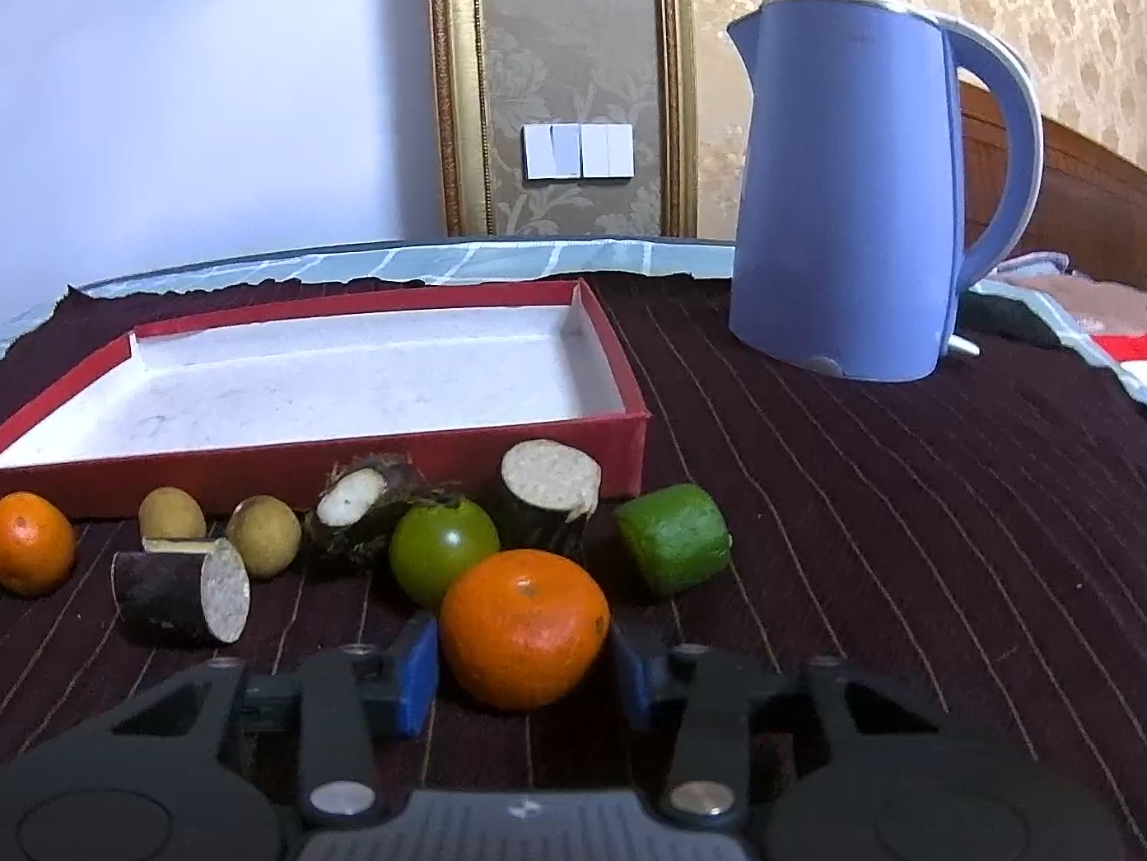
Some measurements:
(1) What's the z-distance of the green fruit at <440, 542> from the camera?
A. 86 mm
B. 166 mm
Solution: B
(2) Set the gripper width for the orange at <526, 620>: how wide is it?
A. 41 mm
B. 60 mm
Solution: A
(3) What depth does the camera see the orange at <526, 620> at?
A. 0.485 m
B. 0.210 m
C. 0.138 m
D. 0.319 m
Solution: C
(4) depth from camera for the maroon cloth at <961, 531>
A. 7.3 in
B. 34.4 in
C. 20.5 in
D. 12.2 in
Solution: A
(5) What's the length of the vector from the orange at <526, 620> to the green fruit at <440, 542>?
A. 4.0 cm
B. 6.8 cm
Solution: A
